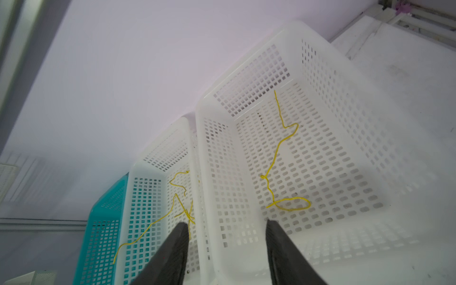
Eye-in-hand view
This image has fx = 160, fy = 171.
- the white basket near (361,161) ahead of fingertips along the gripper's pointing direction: 0.13 m
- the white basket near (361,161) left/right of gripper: right
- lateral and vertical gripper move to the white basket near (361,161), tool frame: right by 0.20 m, down by 0.05 m
